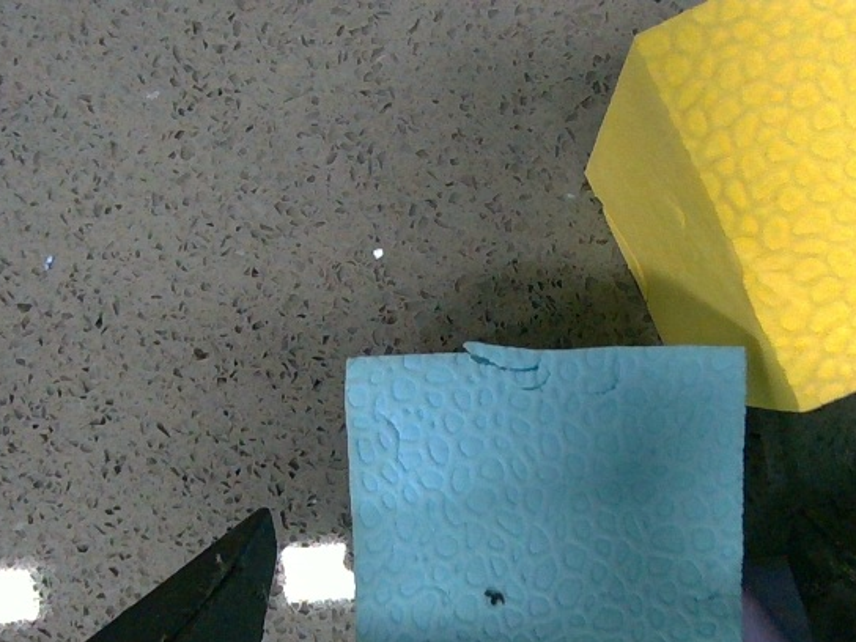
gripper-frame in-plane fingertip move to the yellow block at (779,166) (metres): 0.03 to the right / 0.05 up
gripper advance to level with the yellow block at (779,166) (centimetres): 1
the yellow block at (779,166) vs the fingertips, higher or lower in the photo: higher
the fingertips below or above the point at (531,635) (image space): above
